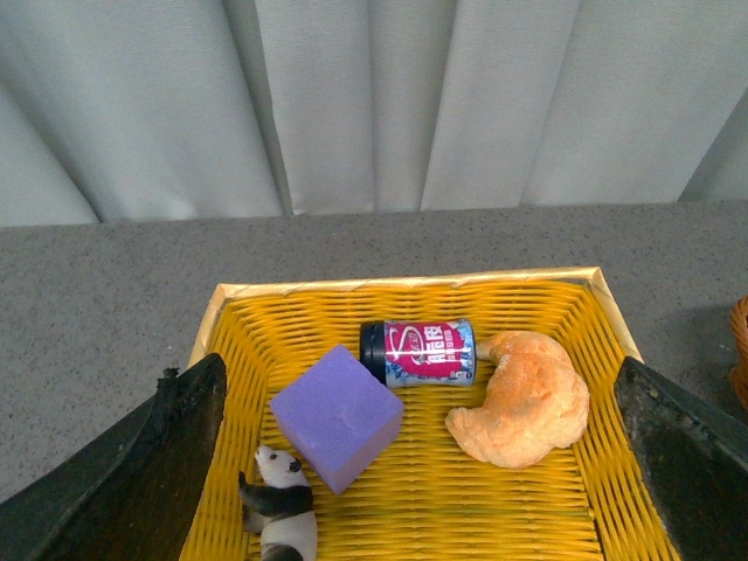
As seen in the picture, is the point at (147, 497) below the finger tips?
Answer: yes
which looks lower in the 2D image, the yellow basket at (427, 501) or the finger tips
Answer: the yellow basket at (427, 501)
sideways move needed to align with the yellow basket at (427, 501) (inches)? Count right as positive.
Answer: +1.0
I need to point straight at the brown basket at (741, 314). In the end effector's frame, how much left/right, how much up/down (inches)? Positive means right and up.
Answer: +9.2, -4.0
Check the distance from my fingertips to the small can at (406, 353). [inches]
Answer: 8.1
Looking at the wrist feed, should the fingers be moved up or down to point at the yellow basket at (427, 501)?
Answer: down
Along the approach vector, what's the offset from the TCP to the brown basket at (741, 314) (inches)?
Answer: 7.0
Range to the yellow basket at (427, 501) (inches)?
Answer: 11.7
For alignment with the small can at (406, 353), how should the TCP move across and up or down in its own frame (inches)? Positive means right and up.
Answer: +0.4, -4.9
